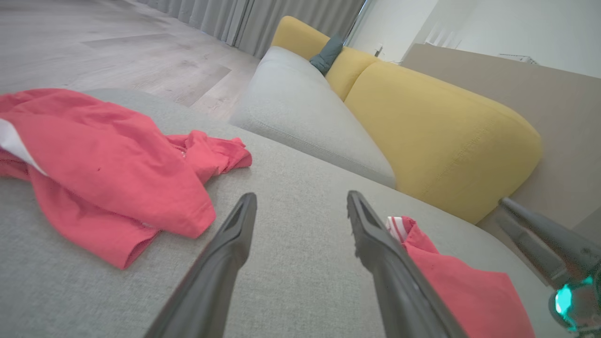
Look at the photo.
Operator: I'd like to know which is nearer the camera: the spot at pixel <480, 27> or the spot at pixel <322, 247>.
(A) the spot at pixel <480, 27> (B) the spot at pixel <322, 247>
Robot: (B) the spot at pixel <322, 247>
Operator: how about the spot at pixel <68, 39>, is it farther than 10 feet from the camera
(A) Yes (B) No
Robot: (B) No
Operator: Tell me the distance from the viewpoint to the spot at pixel <96, 30>.
(A) 9 feet (B) 5 feet
Robot: (B) 5 feet
Operator: Depth to the spot at pixel <260, 22>, please.
(A) 17 feet (B) 11 feet
Robot: (B) 11 feet
Operator: The spot at pixel <118, 65> or the spot at pixel <138, 282>, farther from camera?
(A) the spot at pixel <118, 65> (B) the spot at pixel <138, 282>
Robot: (A) the spot at pixel <118, 65>
Operator: Work out how far the spot at pixel <480, 27> is from the spot at pixel <118, 65>.
(A) 14 feet (B) 4 feet (C) 2 feet (D) 8 feet
Robot: (D) 8 feet
Operator: what is distance between the spot at pixel <260, 22> and the spot at pixel <138, 282>
(A) 7 feet (B) 22 feet (C) 13 feet (D) 39 feet
Robot: (C) 13 feet
